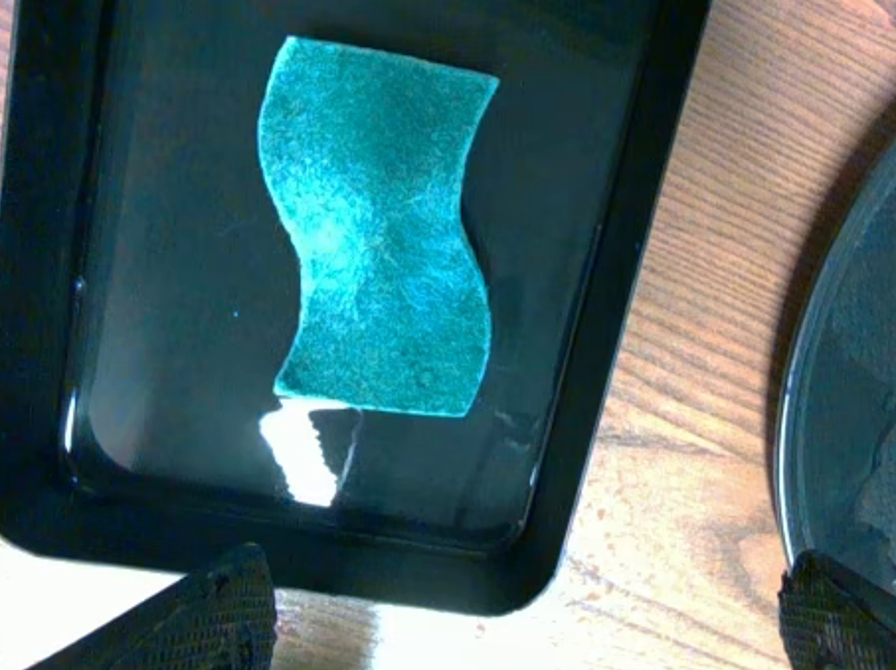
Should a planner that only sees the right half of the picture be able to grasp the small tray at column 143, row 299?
No.

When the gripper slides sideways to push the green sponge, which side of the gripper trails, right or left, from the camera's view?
Right.

